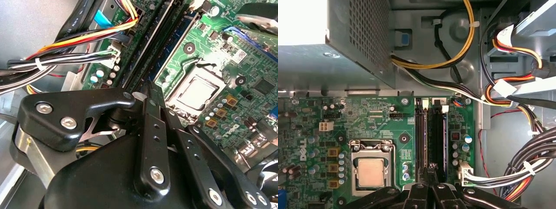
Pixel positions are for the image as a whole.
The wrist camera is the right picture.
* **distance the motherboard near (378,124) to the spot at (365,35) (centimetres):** 11.8
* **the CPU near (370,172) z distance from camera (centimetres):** 19.5
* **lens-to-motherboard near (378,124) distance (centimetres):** 20.1
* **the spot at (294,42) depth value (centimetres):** 6.0
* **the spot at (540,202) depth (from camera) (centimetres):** 21.2
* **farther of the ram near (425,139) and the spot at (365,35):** ram near (425,139)
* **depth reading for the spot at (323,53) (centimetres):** 7.1
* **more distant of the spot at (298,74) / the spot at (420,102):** spot at (420,102)
